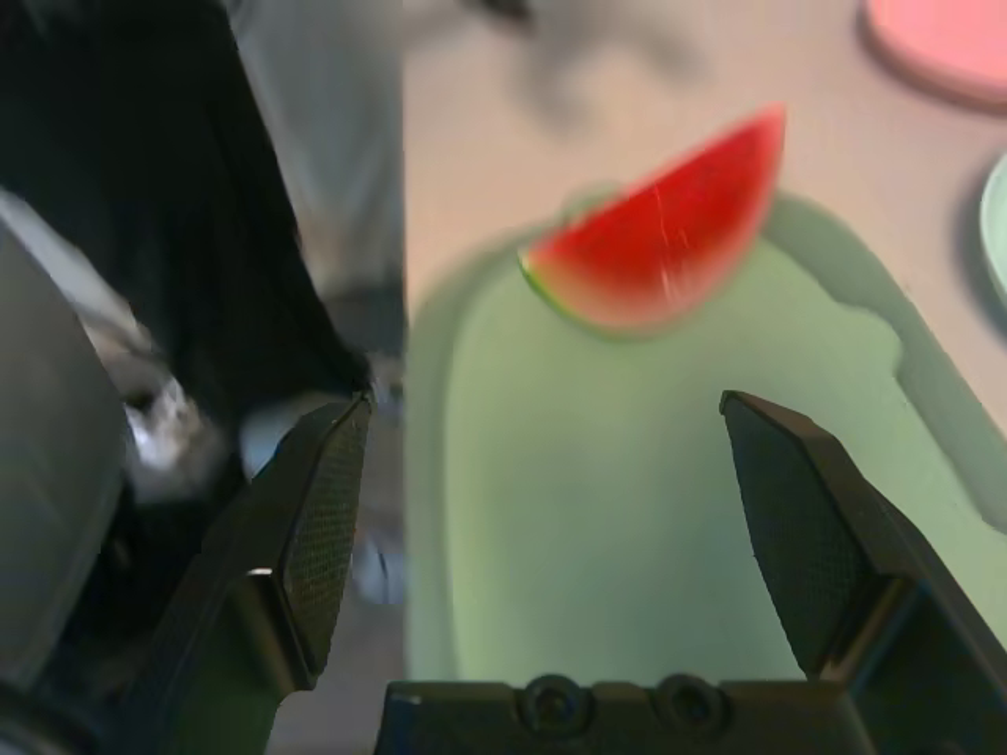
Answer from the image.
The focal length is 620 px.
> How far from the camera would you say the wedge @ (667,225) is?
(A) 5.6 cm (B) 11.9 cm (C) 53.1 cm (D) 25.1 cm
(D)
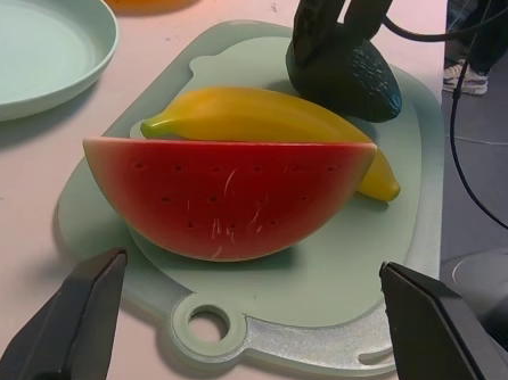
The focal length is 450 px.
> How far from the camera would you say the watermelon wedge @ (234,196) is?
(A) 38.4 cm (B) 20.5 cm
(B)
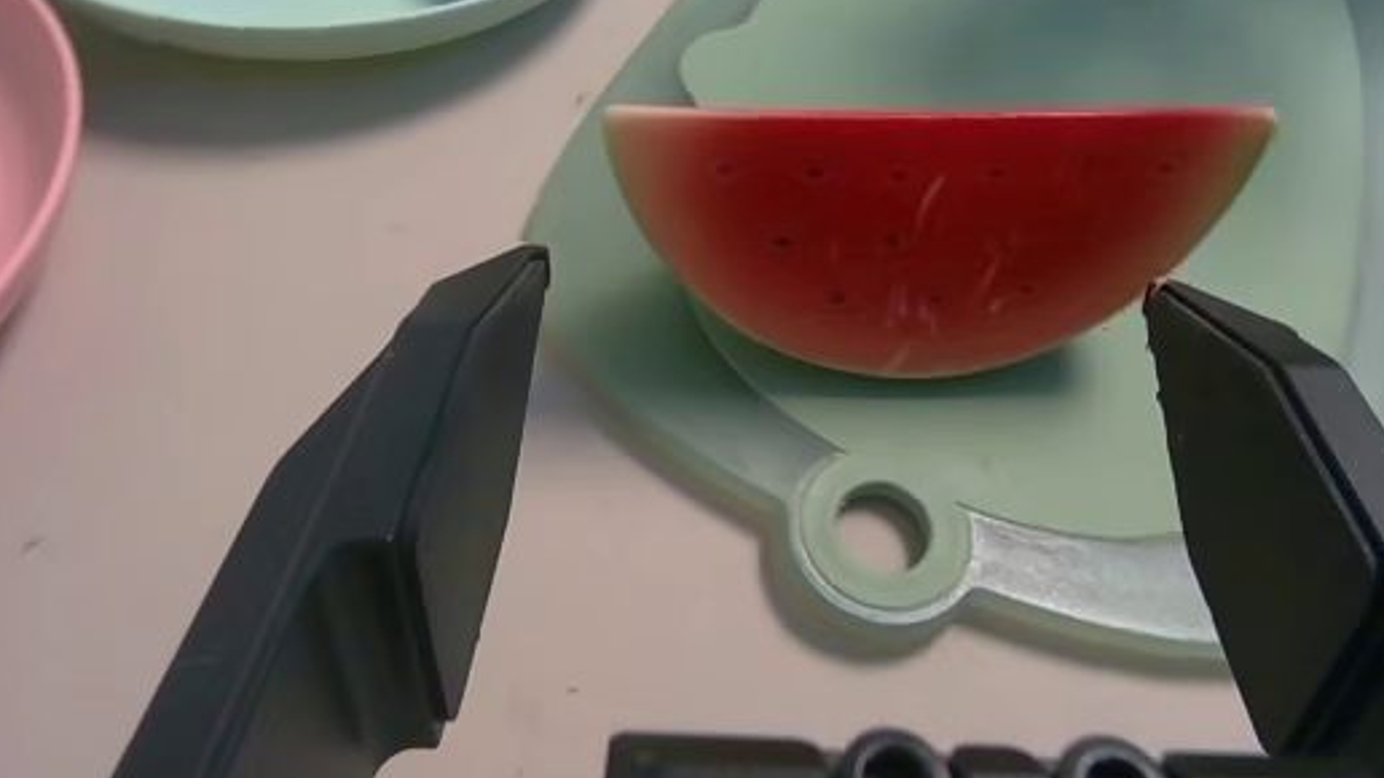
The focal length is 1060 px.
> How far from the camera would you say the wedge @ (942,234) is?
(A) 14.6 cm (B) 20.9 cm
(B)
